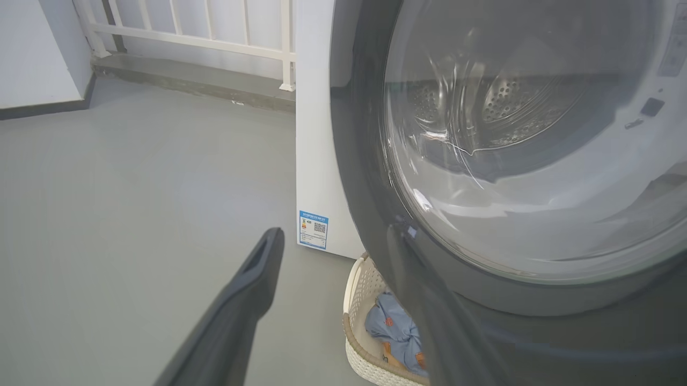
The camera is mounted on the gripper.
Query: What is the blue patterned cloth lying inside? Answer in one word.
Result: Basket
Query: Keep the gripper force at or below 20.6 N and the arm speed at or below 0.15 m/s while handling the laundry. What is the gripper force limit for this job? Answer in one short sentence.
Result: The gripper force limit is 20.6 N.
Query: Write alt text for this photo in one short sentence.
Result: A gripper points toward a laundry basket beside a washing machine with its round door open.
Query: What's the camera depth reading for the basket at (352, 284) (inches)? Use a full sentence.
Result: The distance from the camera to the basket at (352, 284) comes out to 17.0 inches.
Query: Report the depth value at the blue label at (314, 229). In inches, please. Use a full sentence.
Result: Looking through the camera, the blue label at (314, 229) is about 23.7 inches away.
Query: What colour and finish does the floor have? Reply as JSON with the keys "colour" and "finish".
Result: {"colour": "grey", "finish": "smooth"}
